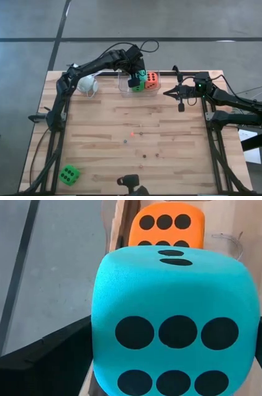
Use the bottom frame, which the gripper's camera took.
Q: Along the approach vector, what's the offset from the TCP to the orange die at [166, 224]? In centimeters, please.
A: 12
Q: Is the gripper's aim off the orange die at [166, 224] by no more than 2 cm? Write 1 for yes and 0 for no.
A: 0
